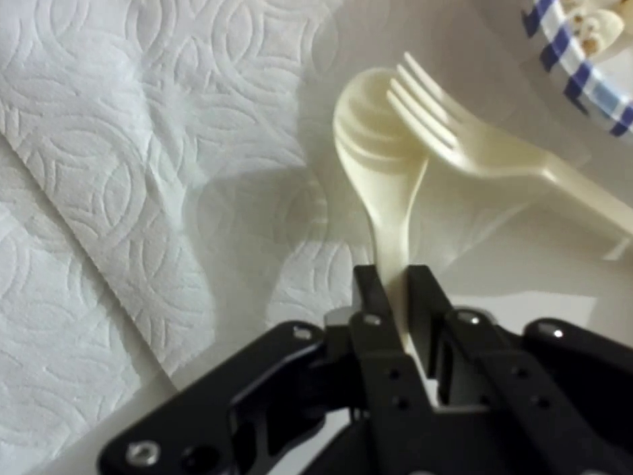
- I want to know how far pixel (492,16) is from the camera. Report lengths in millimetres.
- About 209 millimetres.
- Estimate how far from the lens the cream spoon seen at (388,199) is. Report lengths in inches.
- About 6.8 inches.
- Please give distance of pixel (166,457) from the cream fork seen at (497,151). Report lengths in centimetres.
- About 15.0 centimetres.
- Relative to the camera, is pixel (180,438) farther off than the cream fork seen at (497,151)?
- No.
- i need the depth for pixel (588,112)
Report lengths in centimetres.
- About 17.1 centimetres.
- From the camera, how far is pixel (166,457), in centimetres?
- About 8.2 centimetres.
